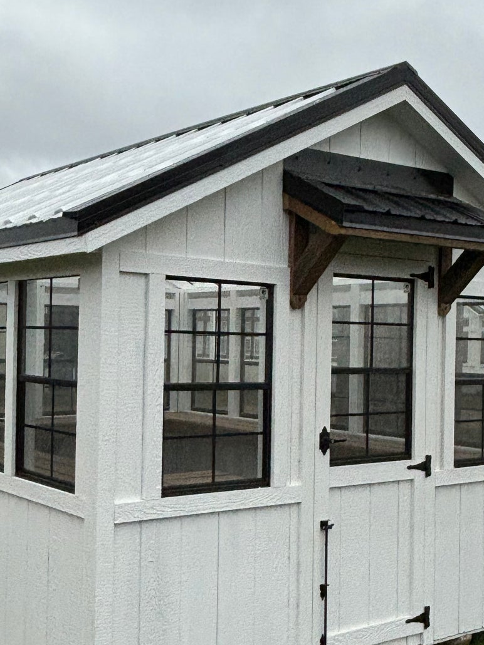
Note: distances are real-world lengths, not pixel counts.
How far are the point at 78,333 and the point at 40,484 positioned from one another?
2.76ft

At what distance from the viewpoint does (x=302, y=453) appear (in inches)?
182

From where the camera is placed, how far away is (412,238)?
14.9 feet

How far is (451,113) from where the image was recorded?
16.8 feet

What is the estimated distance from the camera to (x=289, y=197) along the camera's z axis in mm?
4578

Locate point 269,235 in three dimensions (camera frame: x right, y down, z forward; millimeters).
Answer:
(143, -460, 4547)

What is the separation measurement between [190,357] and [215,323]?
235 mm

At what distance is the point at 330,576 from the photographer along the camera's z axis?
4.74 meters

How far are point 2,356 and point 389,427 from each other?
2.32m

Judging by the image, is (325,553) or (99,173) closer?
(325,553)

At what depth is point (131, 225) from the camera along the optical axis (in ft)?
12.5

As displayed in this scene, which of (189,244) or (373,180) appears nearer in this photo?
(189,244)

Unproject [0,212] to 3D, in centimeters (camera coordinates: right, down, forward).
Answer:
(-156, -71, 547)

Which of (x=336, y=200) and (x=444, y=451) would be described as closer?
(x=336, y=200)

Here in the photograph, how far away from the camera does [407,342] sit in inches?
205

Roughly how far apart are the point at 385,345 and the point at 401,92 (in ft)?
4.72

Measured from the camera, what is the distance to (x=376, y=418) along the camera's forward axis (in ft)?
16.7

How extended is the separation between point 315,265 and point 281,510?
1.31 meters

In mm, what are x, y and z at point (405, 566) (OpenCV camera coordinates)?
(964, 1443, 5130)

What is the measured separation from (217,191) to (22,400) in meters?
1.55

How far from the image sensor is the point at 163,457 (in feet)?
13.7
